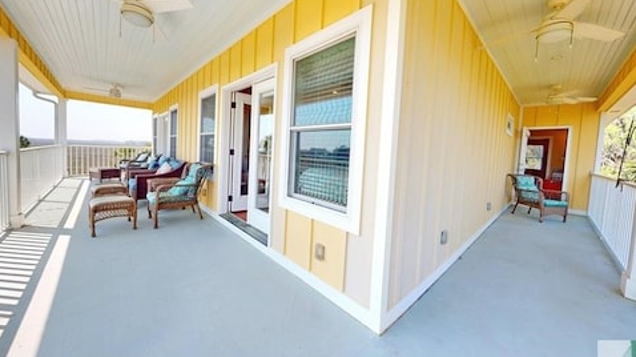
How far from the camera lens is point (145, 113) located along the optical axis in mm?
9475

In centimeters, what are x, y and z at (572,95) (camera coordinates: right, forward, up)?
(495, 519, 164)

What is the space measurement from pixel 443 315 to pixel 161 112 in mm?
8201

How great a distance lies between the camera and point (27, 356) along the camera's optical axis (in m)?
1.49

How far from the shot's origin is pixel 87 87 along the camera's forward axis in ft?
24.0

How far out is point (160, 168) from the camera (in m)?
5.46

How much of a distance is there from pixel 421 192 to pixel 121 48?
202 inches

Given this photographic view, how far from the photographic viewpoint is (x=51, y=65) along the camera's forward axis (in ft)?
17.7

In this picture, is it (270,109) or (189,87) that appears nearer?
(270,109)

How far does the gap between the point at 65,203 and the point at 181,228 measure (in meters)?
2.99

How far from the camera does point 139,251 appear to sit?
116 inches

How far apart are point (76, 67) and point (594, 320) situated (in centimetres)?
854

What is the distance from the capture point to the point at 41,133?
753cm

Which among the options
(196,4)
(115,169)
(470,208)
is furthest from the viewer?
(115,169)

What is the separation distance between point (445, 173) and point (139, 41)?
4.69 m

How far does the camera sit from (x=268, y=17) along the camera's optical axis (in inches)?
114

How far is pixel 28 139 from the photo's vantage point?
6747 mm

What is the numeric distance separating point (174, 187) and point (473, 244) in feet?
14.0

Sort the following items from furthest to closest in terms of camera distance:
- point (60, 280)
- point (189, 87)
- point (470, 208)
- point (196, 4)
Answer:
1. point (189, 87)
2. point (470, 208)
3. point (196, 4)
4. point (60, 280)

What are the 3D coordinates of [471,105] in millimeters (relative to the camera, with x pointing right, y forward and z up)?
(1754, 3050, 844)

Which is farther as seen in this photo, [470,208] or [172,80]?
[172,80]

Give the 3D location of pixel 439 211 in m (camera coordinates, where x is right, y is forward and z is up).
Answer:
(1.13, 2.55, -0.29)

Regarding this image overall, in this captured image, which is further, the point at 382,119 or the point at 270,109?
the point at 270,109
